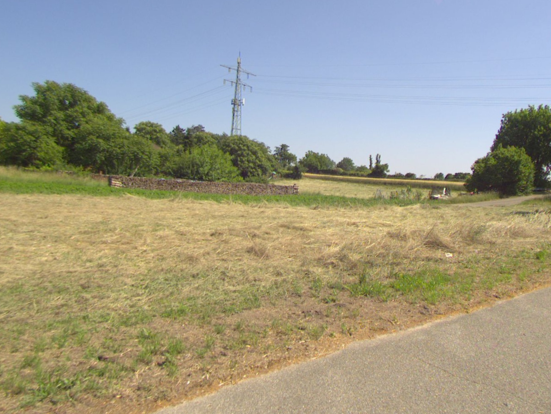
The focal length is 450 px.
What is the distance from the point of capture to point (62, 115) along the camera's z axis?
5804 cm

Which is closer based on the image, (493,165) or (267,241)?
(267,241)

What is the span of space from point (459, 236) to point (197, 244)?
556 cm

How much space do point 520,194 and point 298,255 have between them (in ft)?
184

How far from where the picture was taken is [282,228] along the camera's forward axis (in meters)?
13.0

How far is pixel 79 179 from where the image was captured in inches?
1639

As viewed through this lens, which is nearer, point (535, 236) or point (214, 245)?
point (214, 245)

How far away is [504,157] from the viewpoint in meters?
54.2

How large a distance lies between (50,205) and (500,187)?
5459cm

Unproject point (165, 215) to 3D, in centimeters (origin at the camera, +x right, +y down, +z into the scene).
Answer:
(-409, 29, 1702)

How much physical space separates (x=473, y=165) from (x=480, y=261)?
5518cm

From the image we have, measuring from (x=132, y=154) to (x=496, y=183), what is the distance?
45776 millimetres

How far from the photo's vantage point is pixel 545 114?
60558 millimetres

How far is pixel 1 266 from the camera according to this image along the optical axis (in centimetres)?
727

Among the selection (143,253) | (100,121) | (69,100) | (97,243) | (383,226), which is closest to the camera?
(143,253)

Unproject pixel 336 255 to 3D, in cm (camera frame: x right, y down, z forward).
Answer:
(104, 79, 775)

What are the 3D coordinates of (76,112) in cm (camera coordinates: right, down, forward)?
(-2546, -1172, 5821)

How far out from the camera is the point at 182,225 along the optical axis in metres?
13.3

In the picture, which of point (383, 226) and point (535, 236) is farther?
point (383, 226)

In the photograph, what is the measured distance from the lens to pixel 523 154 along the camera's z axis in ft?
178

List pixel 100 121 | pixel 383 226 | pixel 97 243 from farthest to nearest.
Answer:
pixel 100 121
pixel 383 226
pixel 97 243

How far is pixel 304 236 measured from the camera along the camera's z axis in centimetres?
1095

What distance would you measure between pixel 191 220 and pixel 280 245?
6.66 metres
